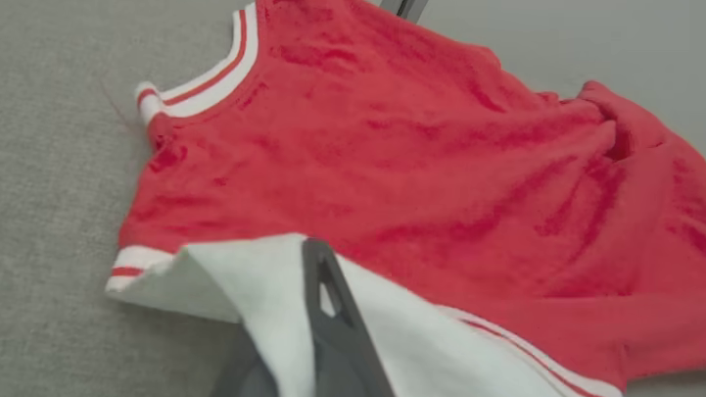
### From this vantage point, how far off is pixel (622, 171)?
About 0.297 m

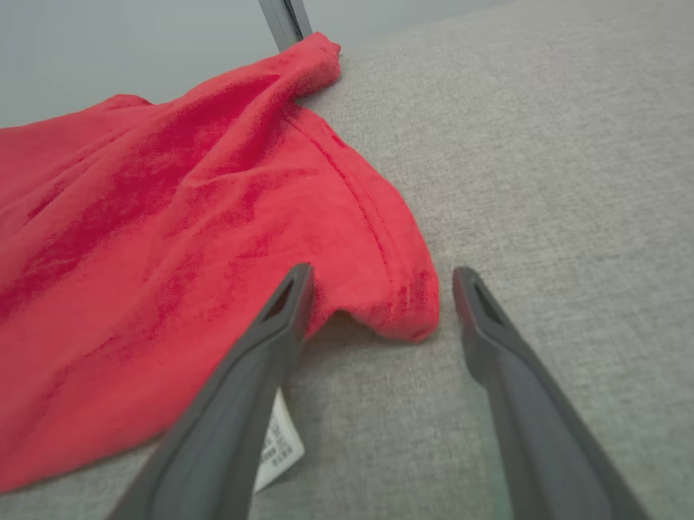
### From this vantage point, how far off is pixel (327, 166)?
About 0.165 m

